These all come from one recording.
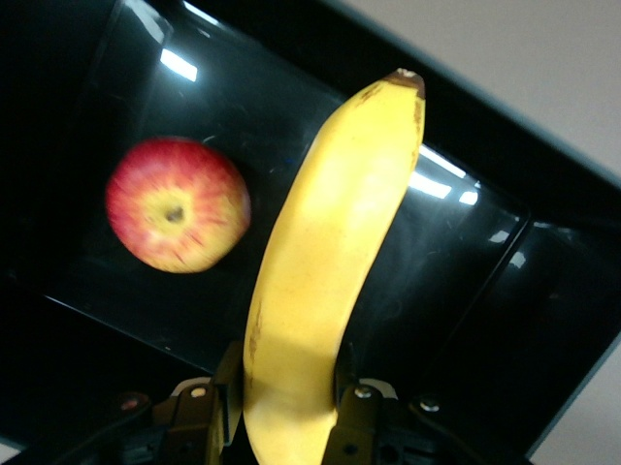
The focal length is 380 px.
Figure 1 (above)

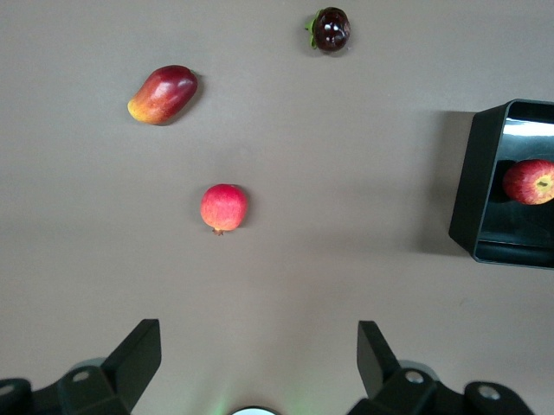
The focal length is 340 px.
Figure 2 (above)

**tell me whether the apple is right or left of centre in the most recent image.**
right

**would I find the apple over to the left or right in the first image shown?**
left

